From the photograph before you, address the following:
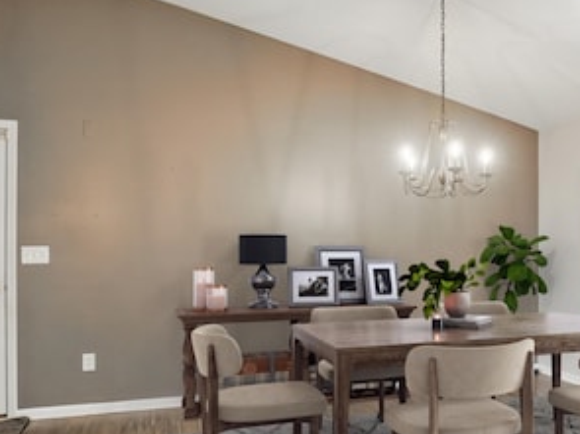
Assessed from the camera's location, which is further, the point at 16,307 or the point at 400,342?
the point at 16,307

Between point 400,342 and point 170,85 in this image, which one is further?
point 170,85

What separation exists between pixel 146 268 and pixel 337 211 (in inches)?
60.7

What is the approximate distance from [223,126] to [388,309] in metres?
2.07

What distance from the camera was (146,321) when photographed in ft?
15.7

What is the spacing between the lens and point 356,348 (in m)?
2.54

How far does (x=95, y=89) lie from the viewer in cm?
485

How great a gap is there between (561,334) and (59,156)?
367cm

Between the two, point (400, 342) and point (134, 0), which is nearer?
point (400, 342)

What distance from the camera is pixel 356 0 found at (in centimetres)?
415

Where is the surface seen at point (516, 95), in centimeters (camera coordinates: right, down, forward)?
(191, -104, 496)

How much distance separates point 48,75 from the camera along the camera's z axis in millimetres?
4793

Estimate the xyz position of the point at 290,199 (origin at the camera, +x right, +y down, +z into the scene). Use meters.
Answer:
(0.03, -0.14, 5.07)

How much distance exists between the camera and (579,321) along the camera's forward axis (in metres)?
3.27

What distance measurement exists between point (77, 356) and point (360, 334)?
2576 millimetres

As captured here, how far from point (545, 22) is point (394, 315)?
2090mm

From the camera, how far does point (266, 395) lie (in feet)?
9.64

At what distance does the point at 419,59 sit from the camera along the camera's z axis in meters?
4.82

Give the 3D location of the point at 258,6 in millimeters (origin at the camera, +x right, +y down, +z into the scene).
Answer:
(-191, -1510, 4642)

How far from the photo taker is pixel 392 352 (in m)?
2.59

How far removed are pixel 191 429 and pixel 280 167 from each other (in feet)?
6.88
